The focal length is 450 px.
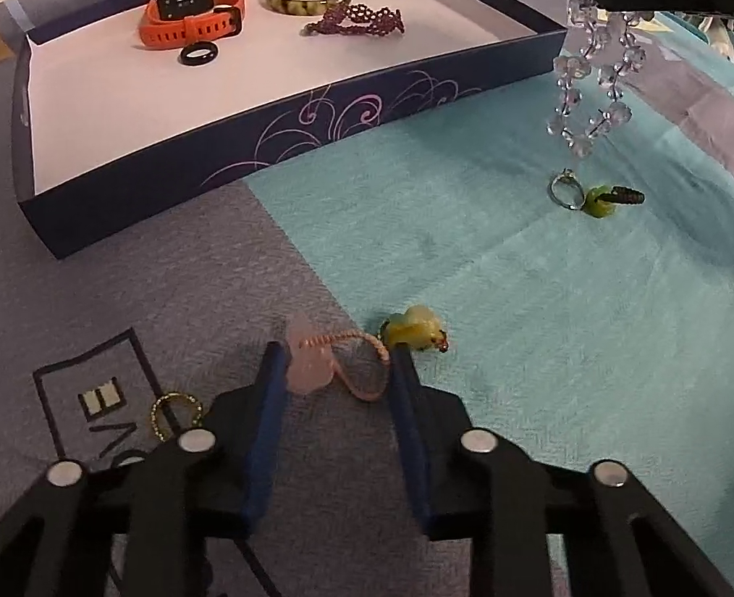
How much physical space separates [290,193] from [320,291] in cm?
4.6

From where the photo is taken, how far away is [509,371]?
5.32 inches

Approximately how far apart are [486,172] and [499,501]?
14.9 cm

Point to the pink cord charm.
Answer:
[323,366]

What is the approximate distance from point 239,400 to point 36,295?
0.099 meters

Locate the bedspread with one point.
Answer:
[584, 329]

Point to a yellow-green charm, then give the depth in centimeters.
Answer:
(414, 332), 12.8 centimeters

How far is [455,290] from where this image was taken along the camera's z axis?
0.150 m

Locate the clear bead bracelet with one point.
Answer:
(592, 75)

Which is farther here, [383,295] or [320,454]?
[383,295]

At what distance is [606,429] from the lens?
0.412 feet

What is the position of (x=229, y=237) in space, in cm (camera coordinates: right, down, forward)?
(-4.9, -2.1, 15.3)

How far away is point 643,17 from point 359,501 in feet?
0.573

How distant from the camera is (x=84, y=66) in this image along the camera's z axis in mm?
203

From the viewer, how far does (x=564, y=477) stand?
76 mm

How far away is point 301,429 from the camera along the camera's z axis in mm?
121

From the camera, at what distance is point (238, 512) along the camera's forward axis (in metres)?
0.068

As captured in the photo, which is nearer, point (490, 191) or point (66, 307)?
point (66, 307)

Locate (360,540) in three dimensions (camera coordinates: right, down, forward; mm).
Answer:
(-1, 64, 105)

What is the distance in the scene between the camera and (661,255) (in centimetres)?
16.7
